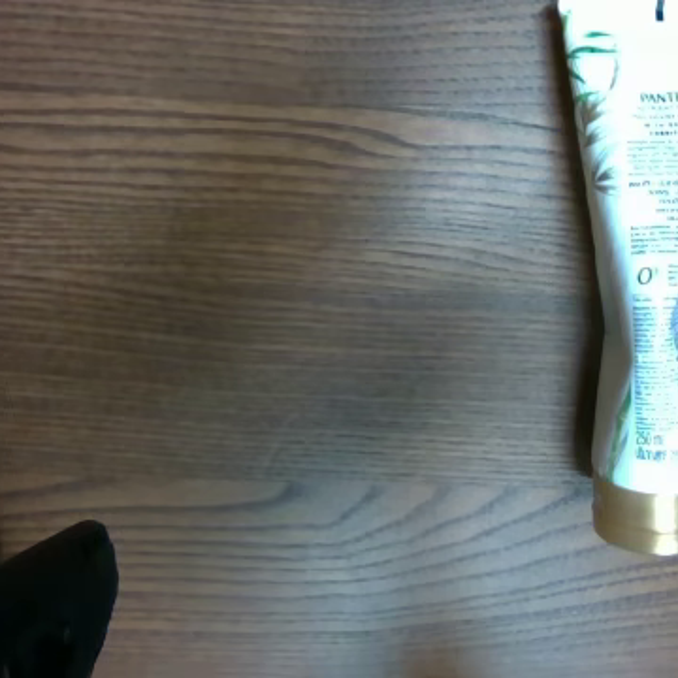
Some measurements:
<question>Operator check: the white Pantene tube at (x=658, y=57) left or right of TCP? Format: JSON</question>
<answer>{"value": "right"}</answer>
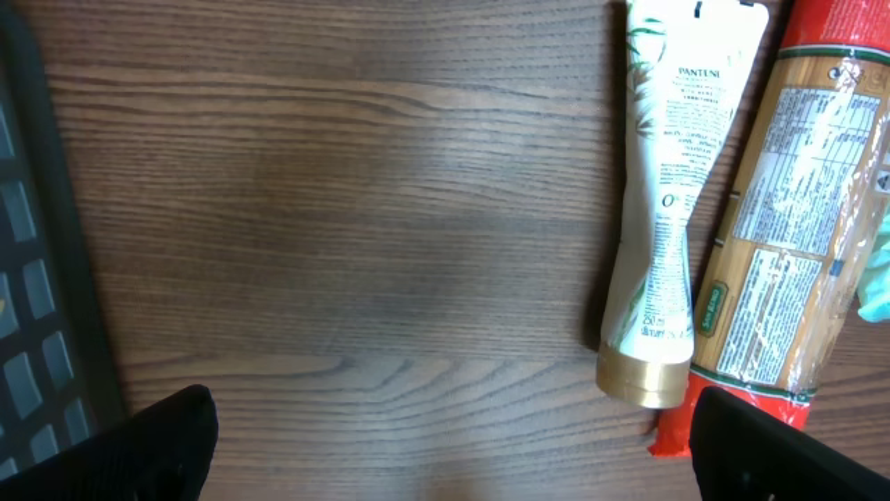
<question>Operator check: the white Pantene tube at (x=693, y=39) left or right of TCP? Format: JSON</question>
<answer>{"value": "right"}</answer>
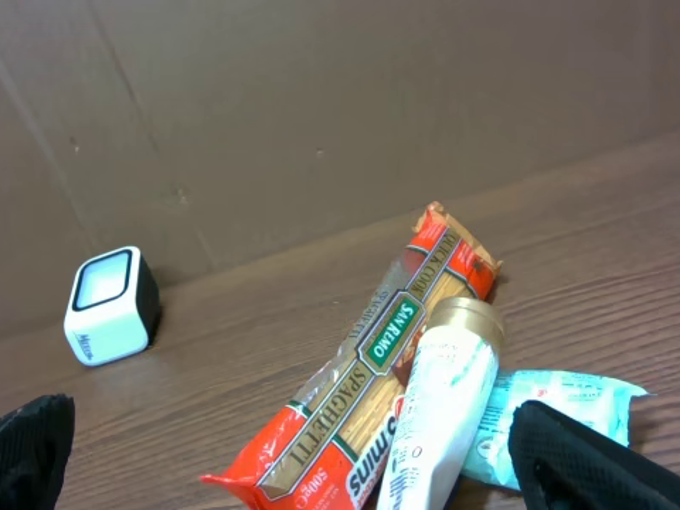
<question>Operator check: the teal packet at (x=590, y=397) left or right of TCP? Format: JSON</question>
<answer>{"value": "right"}</answer>
